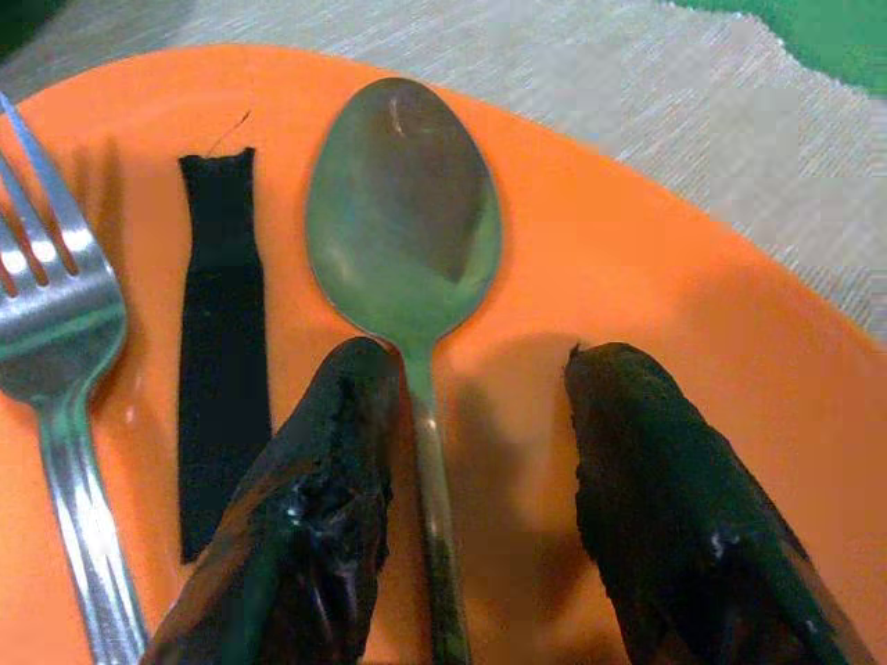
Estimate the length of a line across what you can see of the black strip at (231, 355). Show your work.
Real size ≈ 1.6 cm
Edge pixels: (180, 355), (266, 355)
Size in the image = 266 - 180 = 86 px
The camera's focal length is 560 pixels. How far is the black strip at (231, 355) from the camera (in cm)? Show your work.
Depth = focal length * real size / size in the image = 560 * 1.6 / 86 = 10.4 cm
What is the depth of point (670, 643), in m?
0.063
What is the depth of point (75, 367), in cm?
10.0
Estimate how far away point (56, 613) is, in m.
0.086
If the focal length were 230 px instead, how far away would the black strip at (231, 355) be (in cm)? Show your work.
Depth = focal length * real size / size in the image = 230 * 1.6 / 86 = 4.3 cm
